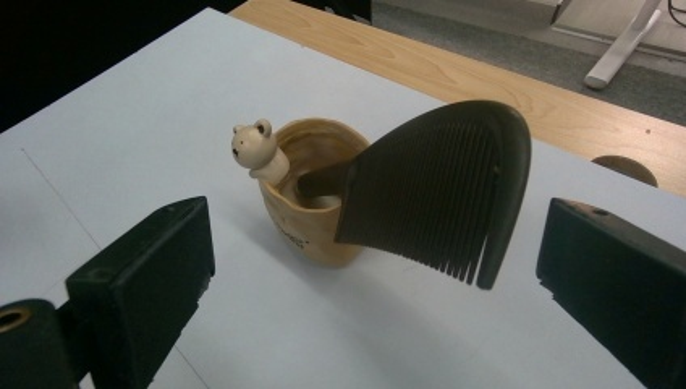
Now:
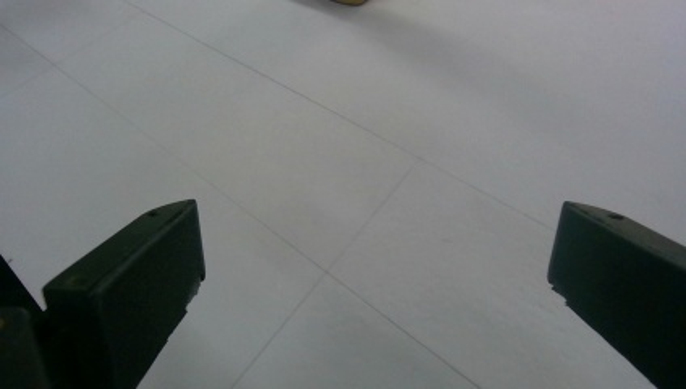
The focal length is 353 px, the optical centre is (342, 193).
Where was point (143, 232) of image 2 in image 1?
on the gripper
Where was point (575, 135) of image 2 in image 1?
out of view
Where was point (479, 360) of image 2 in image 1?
out of view
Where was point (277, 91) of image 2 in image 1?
out of view
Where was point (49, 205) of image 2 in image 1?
out of view
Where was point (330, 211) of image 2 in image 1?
out of view
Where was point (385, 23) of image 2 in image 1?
[369, 303]
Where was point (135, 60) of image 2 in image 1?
hidden
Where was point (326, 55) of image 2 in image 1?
[291, 361]
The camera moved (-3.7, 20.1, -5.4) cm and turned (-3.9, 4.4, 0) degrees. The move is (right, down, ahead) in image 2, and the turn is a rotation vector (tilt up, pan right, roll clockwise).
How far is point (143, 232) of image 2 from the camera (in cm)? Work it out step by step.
In image 1: it moves with the camera, so can't triangulate
Depth by eye ~ 7.3 cm
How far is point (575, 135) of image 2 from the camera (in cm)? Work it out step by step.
In image 1: out of view, so can't triangulate
Depth by eye ~ 22.4 cm
